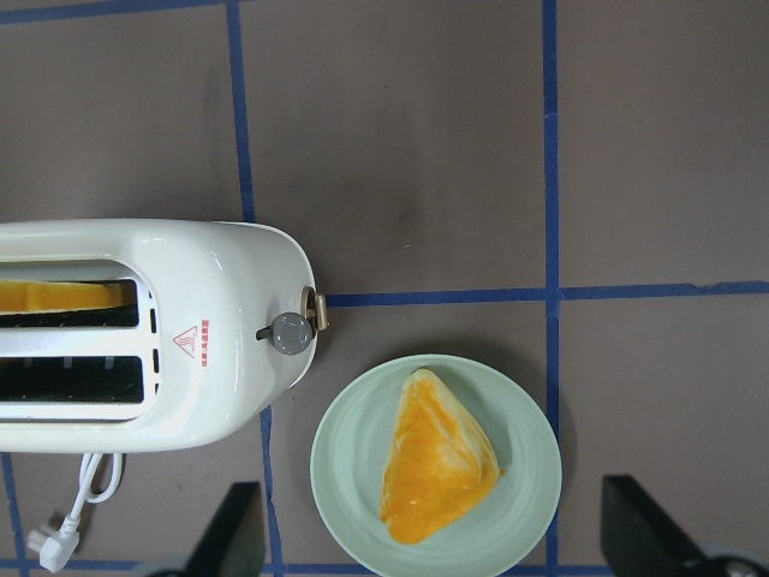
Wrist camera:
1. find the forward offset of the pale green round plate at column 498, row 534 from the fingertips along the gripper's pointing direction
~28.2 cm
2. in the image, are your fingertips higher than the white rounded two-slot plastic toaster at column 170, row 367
no
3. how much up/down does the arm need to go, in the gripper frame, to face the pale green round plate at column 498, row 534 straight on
17.6 cm down
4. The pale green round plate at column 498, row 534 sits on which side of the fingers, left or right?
right
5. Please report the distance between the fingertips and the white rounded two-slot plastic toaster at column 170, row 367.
~18.7 cm
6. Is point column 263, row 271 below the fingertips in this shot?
no
